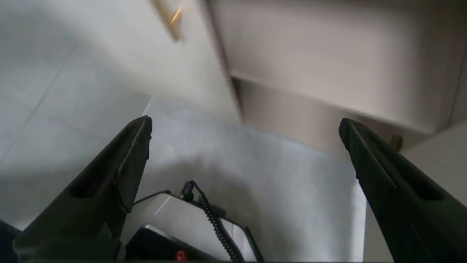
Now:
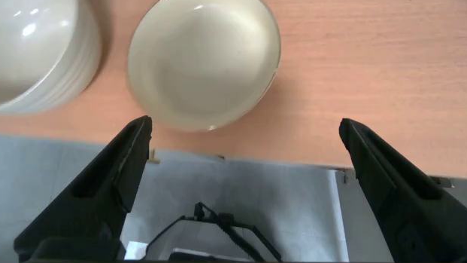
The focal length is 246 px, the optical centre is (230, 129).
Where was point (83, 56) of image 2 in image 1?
out of view
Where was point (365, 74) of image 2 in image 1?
out of view
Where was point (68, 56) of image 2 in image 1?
out of view
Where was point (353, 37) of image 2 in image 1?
out of view
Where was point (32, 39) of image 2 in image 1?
out of view
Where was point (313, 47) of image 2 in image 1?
out of view
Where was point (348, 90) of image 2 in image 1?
out of view
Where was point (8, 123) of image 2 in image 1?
out of view
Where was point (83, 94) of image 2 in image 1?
out of view
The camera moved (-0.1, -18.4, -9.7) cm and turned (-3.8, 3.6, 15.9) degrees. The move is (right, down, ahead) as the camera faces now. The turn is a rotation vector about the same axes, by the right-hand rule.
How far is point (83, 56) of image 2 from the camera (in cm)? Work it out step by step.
Match in image 1: out of view, so can't triangulate
Estimated depth ≈ 22.0 cm
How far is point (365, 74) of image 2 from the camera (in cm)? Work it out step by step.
Match in image 1: out of view, so can't triangulate
Estimated depth ≈ 22.3 cm
